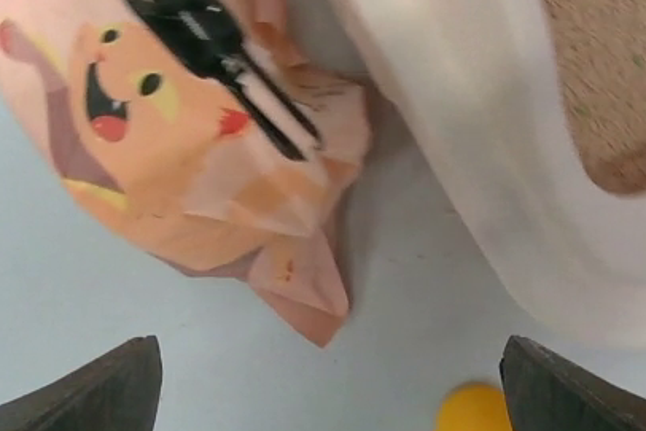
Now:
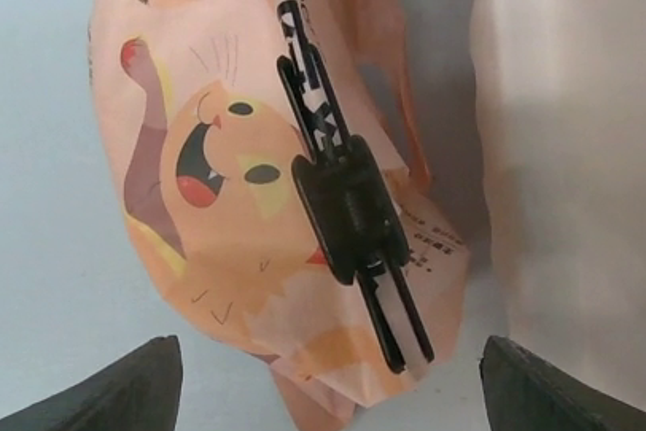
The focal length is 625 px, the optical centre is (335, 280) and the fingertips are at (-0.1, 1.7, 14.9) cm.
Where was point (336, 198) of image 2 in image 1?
[173, 20]
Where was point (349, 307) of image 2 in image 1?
[263, 158]
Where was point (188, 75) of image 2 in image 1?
[60, 30]
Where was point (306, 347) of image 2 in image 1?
[236, 200]
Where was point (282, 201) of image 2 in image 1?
[175, 98]
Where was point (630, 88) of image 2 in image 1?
out of view
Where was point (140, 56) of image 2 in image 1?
[15, 35]
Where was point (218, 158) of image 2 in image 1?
[115, 87]
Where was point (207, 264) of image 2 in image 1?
[141, 186]
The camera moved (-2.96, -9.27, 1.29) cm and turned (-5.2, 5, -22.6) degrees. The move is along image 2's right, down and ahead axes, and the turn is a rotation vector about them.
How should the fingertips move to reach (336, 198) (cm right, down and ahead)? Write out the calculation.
Match in image 1: (173, 20)
Lens distortion: small
With the camera's turn undone = (173, 20) rotated by (5.2, -5, 22.6) degrees = (239, -111)
Shift in y = -111 - 198 = -309 px
Pixels from centre = -111 - 280 = -391 px
Depth = (focal length × move down - pixels from centre × move ahead) / shift = (625 × (-9.27) - (-391) × 1.29) / (-309) = (-5793.75 - (-504.39)) / (-309) = -5289.36 / (-309) = 17.1 cm
Right of the camera = (x - centre x) × depth / focal length = (336 - 335) × 17.1 / 625 = 0.0 cm
Down from the camera = (y - centre y) × depth / focal length = (198 - 280) × 17.1 / 625 = -2.2 cm
Offset = (right, down, depth) - fingertips = (0.0, -2.2, 17.1) - (-0.1, 1.7, 14.9) = (0.1, -3.9, 2.2) cm
Between the fingers? no
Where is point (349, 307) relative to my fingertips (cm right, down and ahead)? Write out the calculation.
Match in image 1: (263, 158)
Lens distortion: small
With the camera's turn undone = (263, 158) rotated by (5.2, -5, 22.6) degrees = (272, 68)
Shift in y = 68 - 307 = -239 px
Pixels from centre = 68 - 280 = -212 px
Depth = (focal length × move down - pixels from centre × move ahead) / shift = (625 × (-9.27) - (-212) × 1.29) / (-239) = (-5793.75 - (-273.48)) / (-239) = -5520.27 / (-239) = 23.1 cm
Right of the camera = (x - centre x) × depth / focal length = (349 - 335) × 23.1 / 625 = 0.5 cm
Down from the camera = (y - centre y) × depth / focal length = (307 - 280) × 23.1 / 625 = 1.0 cm
Offset = (right, down, depth) - fingertips = (0.5, 1.0, 23.1) - (-0.1, 1.7, 14.9) = (0.6, -0.7, 8.2) cm
Between the fingers? no
